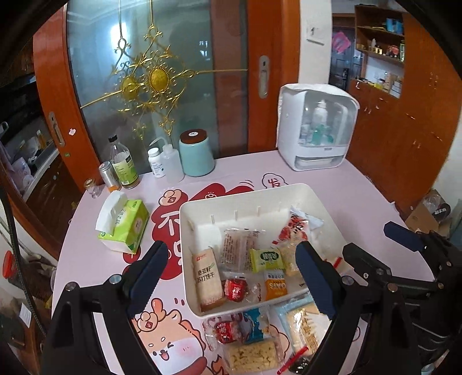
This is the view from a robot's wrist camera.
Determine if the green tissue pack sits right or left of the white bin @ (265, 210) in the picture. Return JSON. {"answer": "left"}
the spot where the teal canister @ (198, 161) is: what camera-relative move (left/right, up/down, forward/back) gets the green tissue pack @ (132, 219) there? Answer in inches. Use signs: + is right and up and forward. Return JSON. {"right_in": 5.3, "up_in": 6.5, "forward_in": 6.6}
